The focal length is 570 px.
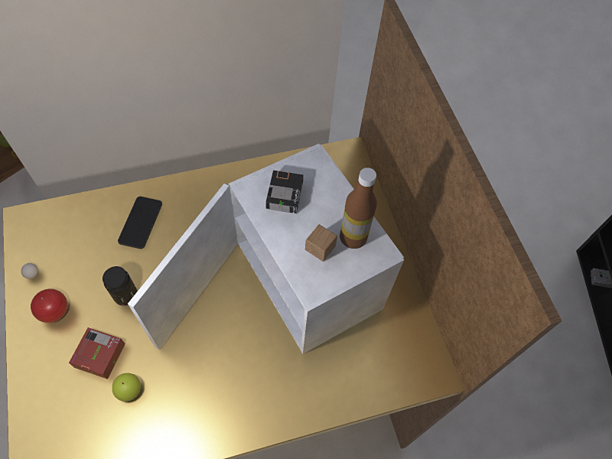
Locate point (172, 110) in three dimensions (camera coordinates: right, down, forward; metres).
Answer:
(-0.431, -0.384, 1.824)

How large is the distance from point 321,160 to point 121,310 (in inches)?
24.51

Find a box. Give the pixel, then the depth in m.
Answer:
(284, 191), 1.231 m

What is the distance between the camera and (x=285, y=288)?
4.259 ft

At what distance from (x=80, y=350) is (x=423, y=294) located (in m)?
0.848

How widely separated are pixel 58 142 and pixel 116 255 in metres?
0.559

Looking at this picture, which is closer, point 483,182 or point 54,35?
point 483,182

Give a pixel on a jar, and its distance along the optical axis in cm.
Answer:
(119,285), 132.2 cm

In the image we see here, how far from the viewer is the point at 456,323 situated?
51.29 inches

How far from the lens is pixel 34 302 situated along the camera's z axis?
1.337m

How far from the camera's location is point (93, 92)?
5.489 ft

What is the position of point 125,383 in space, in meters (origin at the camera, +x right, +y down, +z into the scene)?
(-0.405, 0.345, 1.265)

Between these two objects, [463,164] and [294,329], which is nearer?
[463,164]

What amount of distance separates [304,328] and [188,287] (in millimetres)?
305

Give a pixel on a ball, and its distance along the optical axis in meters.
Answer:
(29, 271), 1.413 meters

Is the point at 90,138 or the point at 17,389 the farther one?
the point at 90,138

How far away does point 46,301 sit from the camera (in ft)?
4.379

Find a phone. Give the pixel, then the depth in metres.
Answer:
[140, 222], 1.525 metres

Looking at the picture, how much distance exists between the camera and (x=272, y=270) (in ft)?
4.326

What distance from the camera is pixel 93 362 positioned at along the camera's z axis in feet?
4.272

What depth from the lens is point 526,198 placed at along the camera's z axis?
8.624ft
